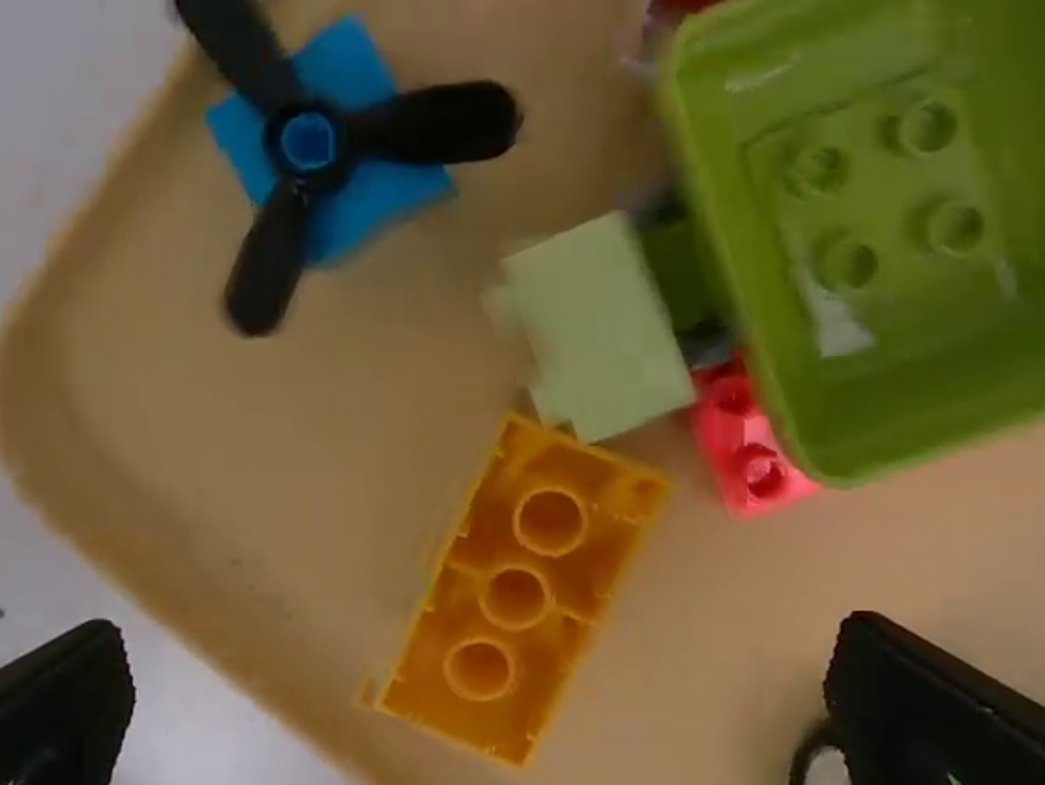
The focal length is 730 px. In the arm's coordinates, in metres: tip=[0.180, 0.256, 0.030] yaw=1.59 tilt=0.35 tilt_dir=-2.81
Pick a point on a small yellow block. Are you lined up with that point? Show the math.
Small yellow block: at (560, 512)
Where the gripper would land: (506, 552)
Error right in the picture ≈ 0.010 m
Error up in the picture ≈ 0.008 m
Picture right, in the arm's axes = (cos(yaw), sin(yaw)) = (cos(1.59), sin(1.59)) = (-0.019, 1.000)
Picture up, in the arm's axes = (-sin(yaw), cos(yaw)) = (-1.000, -0.019)
Move = error right × picture right + error up × picture up = 0.010 × (-0.019, 1.000) + 0.008 × (-1.000, -0.019) = (-0.008, 0.010) m
New position = tip + move = (0.180, 0.256) + (-0.008, 0.010) = (0.172, 0.266) m
Distance to move = √((-0.008)² + 0.010²) = 0.013 m
Lined up (within 0.02 m)? 0.013 < 0.02, so yes
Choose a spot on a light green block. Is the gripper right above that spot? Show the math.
Light green block: at (581, 296)
Where the gripper would land: (506, 552)
Error right in the picture ≈ 0.013 m
Error up in the picture ≈ 0.047 m
Picture right, in the arm's axes = (cos(yaw), sin(yaw)) = (cos(1.59), sin(1.59)) = (-0.019, 1.000)
Picture up, in the arm's axes = (-sin(yaw), cos(yaw)) = (-1.000, -0.019)
Move = error right × picture right + error up × picture up = 0.013 × (-0.019, 1.000) + 0.047 × (-1.000, -0.019) = (-0.047, 0.012) m
New position = tip + move = (0.180, 0.256) + (-0.047, 0.012) = (0.133, 0.268) m
Distance to move = √((-0.047)² + 0.012²) = 0.049 m
Lined up (within 0.02 m)? 0.049 ≥ 0.02, so no
